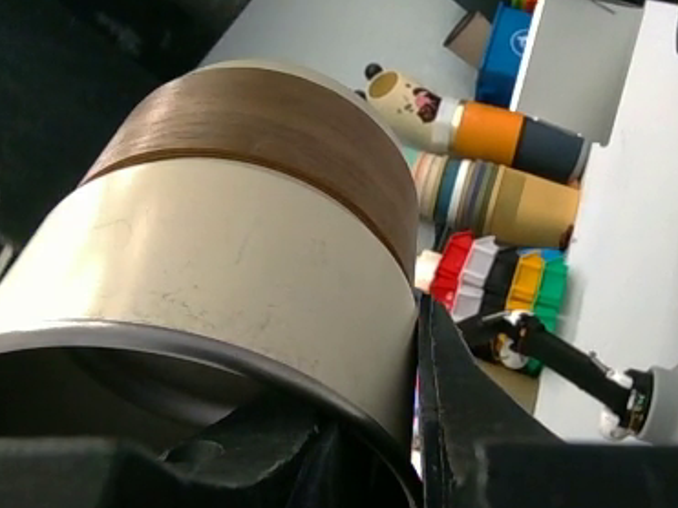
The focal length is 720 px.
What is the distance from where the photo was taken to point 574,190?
8.480 feet

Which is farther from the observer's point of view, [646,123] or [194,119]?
[646,123]

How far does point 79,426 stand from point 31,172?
0.07m

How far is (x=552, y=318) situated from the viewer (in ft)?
7.47

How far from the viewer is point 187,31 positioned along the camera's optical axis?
0.21 metres

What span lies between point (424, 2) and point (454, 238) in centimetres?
128.0

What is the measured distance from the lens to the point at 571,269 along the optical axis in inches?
93.44

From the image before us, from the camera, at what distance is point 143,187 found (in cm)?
10.9

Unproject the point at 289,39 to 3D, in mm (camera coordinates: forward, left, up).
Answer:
(3176, 213, 948)

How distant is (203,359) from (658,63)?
3052mm

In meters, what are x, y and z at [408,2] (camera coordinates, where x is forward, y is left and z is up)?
(3.125, -0.308, 1.114)

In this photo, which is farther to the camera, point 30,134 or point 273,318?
point 30,134

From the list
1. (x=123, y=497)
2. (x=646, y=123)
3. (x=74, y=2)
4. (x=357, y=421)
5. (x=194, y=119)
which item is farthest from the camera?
(x=646, y=123)

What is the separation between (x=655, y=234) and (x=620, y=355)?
469mm

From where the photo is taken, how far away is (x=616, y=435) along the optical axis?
993 mm

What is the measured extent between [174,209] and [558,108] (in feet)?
3.04

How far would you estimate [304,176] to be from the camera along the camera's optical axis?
0.12 meters

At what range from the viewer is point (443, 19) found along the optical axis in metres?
3.07

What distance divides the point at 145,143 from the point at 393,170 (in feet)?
0.15

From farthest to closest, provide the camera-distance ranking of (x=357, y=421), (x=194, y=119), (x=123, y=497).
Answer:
(x=194, y=119), (x=357, y=421), (x=123, y=497)

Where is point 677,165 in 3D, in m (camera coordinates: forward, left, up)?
(2.434, -1.206, 0.315)

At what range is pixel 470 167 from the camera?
2587 millimetres

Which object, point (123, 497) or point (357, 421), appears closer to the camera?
point (123, 497)
